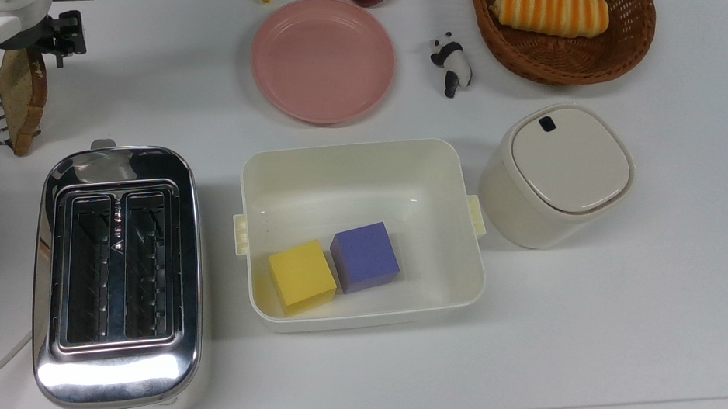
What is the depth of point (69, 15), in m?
0.75
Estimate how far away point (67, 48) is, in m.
0.79
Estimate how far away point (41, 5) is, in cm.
63.9
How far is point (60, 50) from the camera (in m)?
0.78
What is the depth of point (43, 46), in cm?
75.4
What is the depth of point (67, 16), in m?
0.75
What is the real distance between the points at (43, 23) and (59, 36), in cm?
9.4
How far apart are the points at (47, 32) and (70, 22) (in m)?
0.03
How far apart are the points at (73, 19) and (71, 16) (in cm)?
0.3
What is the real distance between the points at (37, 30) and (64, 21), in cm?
5.5
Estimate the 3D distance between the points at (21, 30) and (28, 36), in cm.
2.2
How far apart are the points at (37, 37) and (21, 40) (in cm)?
2.2
